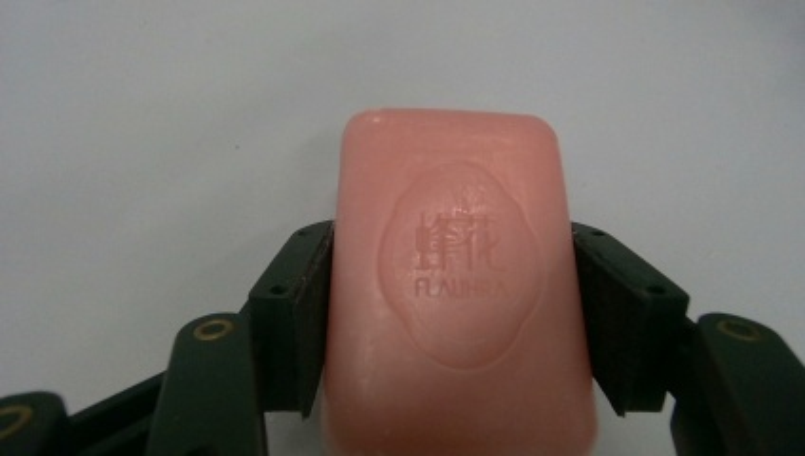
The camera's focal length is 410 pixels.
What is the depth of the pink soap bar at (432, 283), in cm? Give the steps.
Real size ≈ 4.8 cm
Edge pixels: (333, 283), (576, 283)
Apparent size = 576 − 333 = 243 px
Distance from the camera = focal length × real size ÷ apparent size = 410 × 4.8 ÷ 243 = 8.1 cm
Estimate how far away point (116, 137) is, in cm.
12.2
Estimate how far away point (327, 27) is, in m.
0.141
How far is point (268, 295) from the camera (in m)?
0.067
